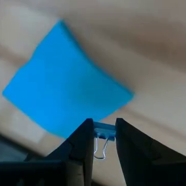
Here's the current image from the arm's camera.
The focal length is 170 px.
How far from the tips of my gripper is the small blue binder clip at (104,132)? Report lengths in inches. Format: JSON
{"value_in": 0.3}

